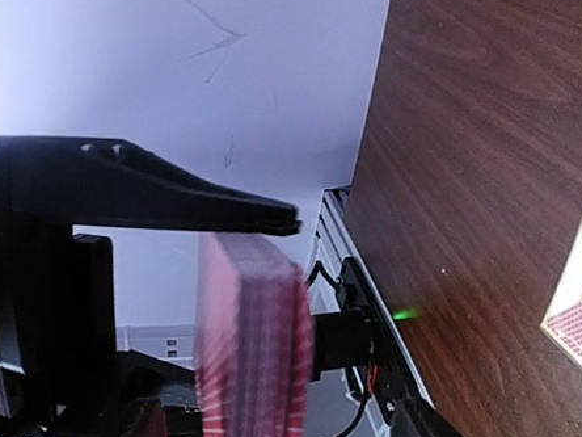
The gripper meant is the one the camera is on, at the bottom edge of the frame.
The horizontal and vertical correction to target the deck at (253, 361) is one centimetre left and two centimetres up.
